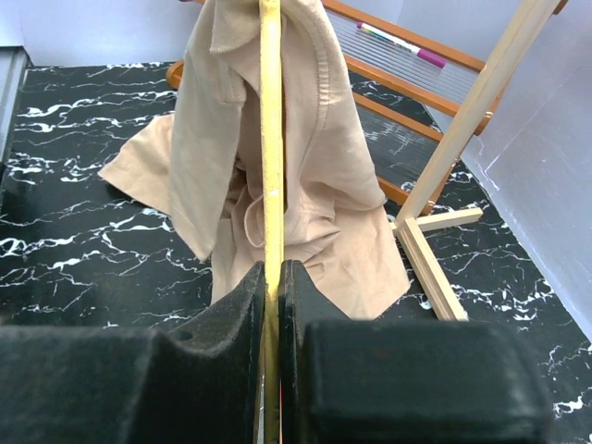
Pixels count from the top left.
> Tell me the distance between the camera and pixel (447, 184).
59.7cm.
> camera to pixel (366, 48) distance pls
51.3cm.
> How long would a straight line from pixel (43, 35) to pixel (572, 244) be?
92.1cm.
> Distance from camera: which is greater, pixel (43, 35) or pixel (242, 311)?
Pixel (43, 35).
> Say the depth of pixel (20, 362).
3.1cm.
> Estimate how far from the lens pixel (437, 54) is.
52.2cm.
> Work out how far pixel (572, 244) is from the camera's viewpoint.
48.7cm.
> How far from pixel (20, 362) is pixel (447, 184)?
63.3cm.
